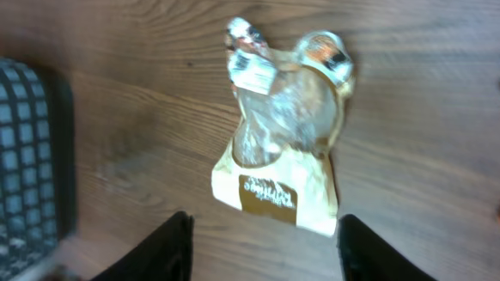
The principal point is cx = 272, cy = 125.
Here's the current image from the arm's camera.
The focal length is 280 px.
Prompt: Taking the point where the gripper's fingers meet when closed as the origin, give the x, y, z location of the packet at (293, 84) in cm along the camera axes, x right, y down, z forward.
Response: (2.1, -7.5, 18.0)

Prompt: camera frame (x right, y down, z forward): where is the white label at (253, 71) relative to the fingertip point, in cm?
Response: (-1.9, -8.7, 17.8)

